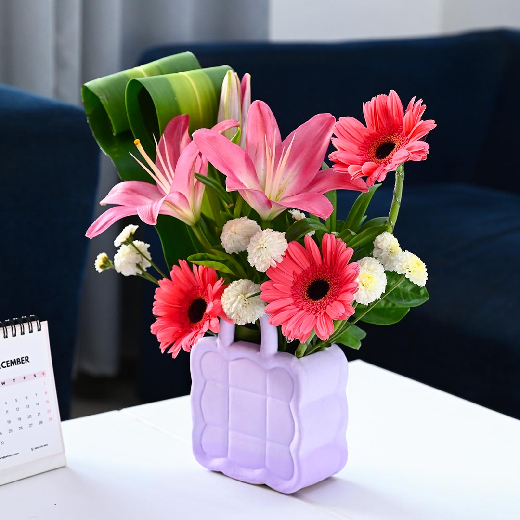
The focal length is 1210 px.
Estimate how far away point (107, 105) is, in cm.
118.2
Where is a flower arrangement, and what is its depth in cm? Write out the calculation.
Position in the image: (260, 211)
Edge pixels: (93, 133), (426, 276)
Size in pixels = √((426 - 93)² + (276 - 133)²) = 362 px
Physical size ≈ 34.3 cm
Distance from the camera = focal length × physical size / size in pixels = 1210 × 34.3 / 362 = 114.6 cm
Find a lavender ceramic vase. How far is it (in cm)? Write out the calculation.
Position in the image: (268, 411)
Edge pixels: (190, 361), (346, 460)
Size in pixels = √((346 - 190)² + (460 - 361)²) = 185 px
Physical size ≈ 18.4 cm
Distance from the camera = focal length × physical size / size in pixels = 1210 × 18.4 / 185 = 120.3 cm
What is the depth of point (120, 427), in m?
1.376
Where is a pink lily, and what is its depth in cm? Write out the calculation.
Position in the image: (277, 164)
Edge pixels: (193, 137), (366, 189)
Size in pixels = √((366 - 193)² + (189 - 137)²) = 181 px
Physical size ≈ 17.0 cm
Distance from the camera = focal length × physical size / size in pixels = 1210 × 17.0 / 181 = 113.6 cm
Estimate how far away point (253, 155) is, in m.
1.138
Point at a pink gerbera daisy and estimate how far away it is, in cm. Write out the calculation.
Position in the image: (311, 288)
Edge pixels: (281, 332), (342, 240)
Size in pixels = √((342 - 281)² + (332 - 240)²) = 110 px
Physical size ≈ 10.0 cm
Distance from the camera = focal length × physical size / size in pixels = 1210 × 10.0 / 110 = 110.0 cm
